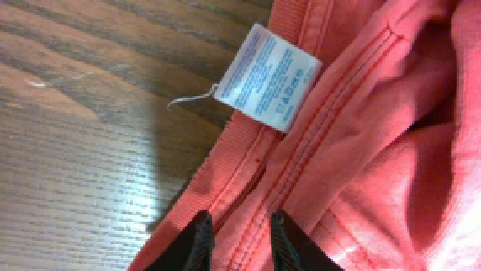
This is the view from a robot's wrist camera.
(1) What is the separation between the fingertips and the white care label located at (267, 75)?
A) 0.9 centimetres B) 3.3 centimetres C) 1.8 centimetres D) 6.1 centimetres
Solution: D
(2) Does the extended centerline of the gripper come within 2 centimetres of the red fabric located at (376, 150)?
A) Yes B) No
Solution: B
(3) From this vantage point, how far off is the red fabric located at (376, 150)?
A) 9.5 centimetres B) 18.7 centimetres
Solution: A
